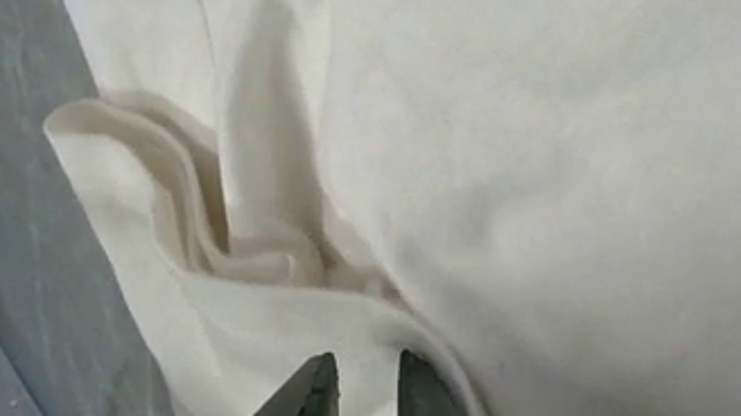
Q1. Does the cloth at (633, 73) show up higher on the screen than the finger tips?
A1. Yes.

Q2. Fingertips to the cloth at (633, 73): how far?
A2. About 68 mm straight-line.

